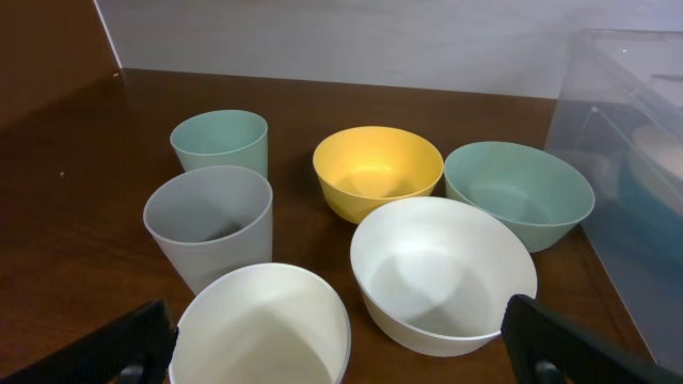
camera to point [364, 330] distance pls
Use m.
Depth: 0.240m.

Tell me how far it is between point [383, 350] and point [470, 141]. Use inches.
The distance is about 11.8in.

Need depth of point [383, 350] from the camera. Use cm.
The depth is 22.9cm.

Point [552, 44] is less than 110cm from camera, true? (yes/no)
Yes.

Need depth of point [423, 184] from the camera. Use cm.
The depth is 33.3cm.

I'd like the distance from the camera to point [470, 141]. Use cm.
43.7cm or so.

